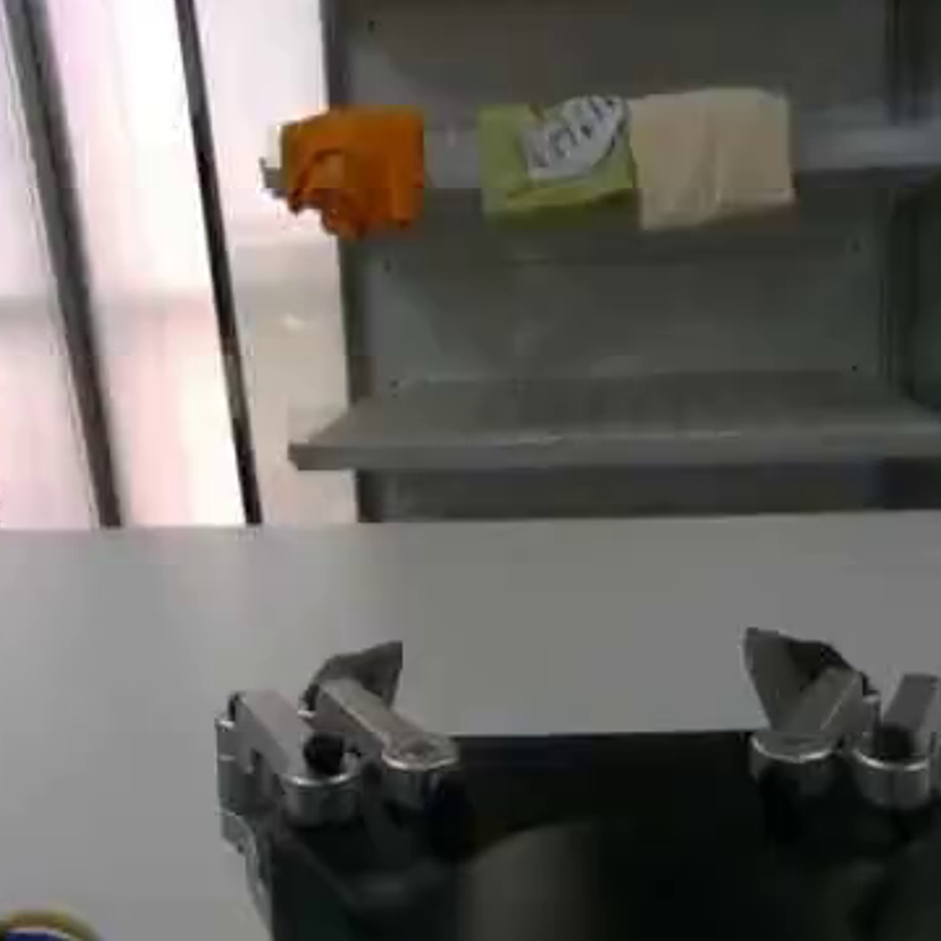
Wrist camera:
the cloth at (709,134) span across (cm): 19.1
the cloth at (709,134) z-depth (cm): 105.7
